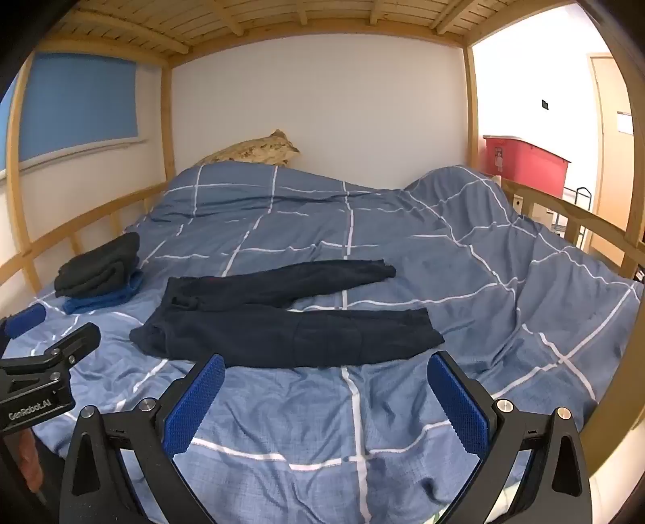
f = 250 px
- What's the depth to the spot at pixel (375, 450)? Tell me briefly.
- Close to 0.182 m.
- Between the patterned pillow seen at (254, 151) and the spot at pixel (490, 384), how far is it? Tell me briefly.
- Around 1.148 m, point to point.
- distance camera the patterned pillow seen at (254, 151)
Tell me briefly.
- The camera is 0.987 m from the patterned pillow seen at (254, 151).
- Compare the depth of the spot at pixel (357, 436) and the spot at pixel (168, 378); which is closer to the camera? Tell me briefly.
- Looks like the spot at pixel (357, 436).
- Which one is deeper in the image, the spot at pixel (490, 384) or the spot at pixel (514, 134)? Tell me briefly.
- It's the spot at pixel (514, 134).
